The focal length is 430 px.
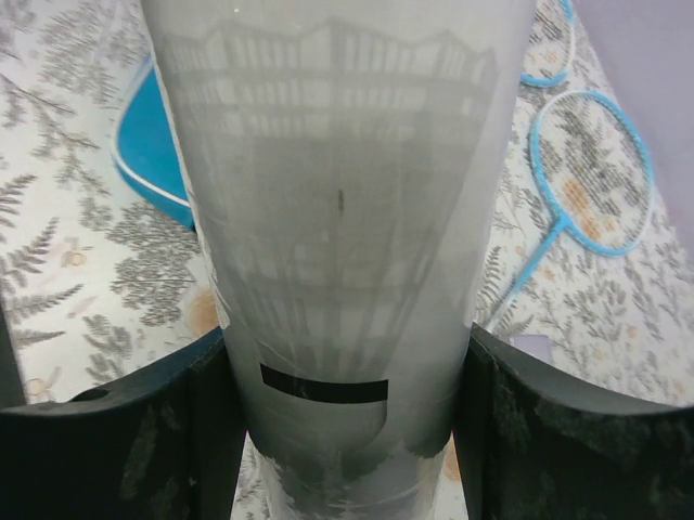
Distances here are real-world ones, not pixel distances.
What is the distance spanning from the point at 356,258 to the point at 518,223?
394 millimetres

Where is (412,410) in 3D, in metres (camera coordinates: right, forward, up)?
(0.013, 0.093, -0.032)

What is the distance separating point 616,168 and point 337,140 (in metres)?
0.588

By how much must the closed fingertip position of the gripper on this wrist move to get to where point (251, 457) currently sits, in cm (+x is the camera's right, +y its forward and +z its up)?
(-6.1, 11.3, -10.1)

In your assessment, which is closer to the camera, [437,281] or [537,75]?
[437,281]

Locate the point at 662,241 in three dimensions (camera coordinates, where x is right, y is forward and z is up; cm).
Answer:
(39.6, 53.6, 3.0)

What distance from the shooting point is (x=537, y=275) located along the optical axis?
0.418 metres

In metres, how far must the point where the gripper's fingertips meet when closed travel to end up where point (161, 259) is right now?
0.170

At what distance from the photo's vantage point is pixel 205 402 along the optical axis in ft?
0.304

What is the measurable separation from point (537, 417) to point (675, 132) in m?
0.647

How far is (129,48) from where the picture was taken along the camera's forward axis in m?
0.296

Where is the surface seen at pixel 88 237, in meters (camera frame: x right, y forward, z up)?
(-0.158, 0.254, 0.016)

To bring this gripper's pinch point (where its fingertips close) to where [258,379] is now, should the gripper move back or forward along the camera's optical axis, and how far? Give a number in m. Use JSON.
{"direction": "back", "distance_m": 0.057}

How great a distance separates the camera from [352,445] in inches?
3.72

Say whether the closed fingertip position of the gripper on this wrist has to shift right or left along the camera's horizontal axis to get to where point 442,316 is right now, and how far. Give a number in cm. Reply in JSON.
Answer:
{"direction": "right", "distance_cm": 2.0}

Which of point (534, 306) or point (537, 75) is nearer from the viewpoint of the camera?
point (534, 306)

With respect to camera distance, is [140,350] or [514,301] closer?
[140,350]

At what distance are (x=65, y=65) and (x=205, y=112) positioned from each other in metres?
0.288

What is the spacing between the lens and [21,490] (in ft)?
0.154

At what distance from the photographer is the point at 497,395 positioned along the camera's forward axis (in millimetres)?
88

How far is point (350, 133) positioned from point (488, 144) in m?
0.025

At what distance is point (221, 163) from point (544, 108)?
20.29 inches

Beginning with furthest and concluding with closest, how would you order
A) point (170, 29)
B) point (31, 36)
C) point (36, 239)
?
point (31, 36)
point (36, 239)
point (170, 29)

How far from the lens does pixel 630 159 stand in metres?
0.553

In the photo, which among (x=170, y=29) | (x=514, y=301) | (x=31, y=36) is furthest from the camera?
(x=514, y=301)

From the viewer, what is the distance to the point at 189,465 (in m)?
0.084

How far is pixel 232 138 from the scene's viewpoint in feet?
0.207
